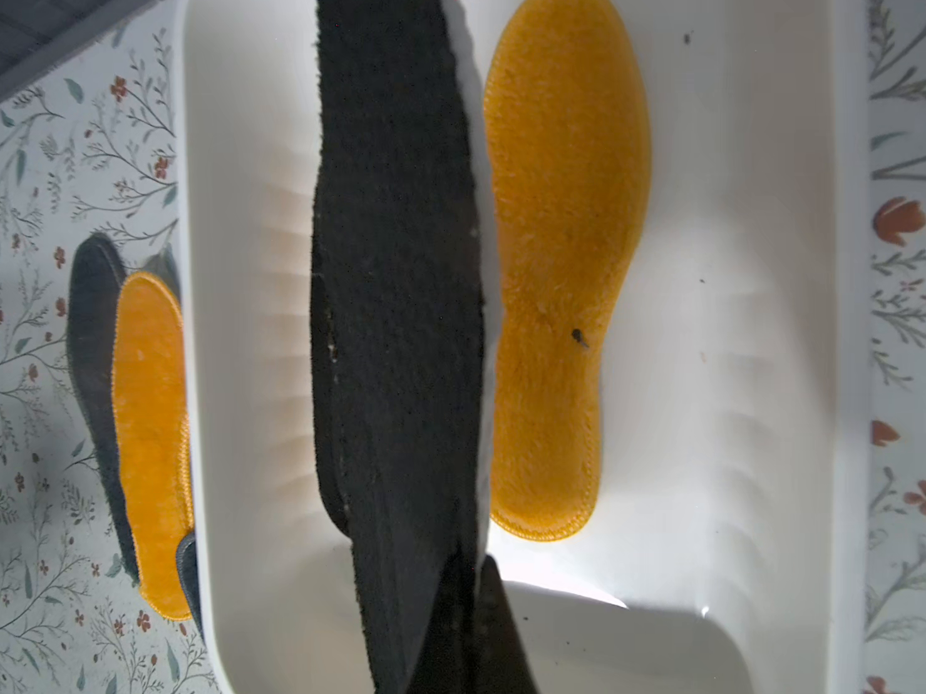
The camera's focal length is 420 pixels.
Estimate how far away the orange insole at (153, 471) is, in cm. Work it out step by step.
Physical size: about 23.6 cm
Edges: (141, 271), (162, 615)
Apparent size = sqrt((162 - 141)^2 + (615 - 271)^2) = 345 px
Distance from the camera = focal length * physical size / apparent size = 420 * 23.6 / 345 = 28.7 cm
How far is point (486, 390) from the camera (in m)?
0.089
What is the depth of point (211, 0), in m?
0.190
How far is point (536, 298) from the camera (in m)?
0.185
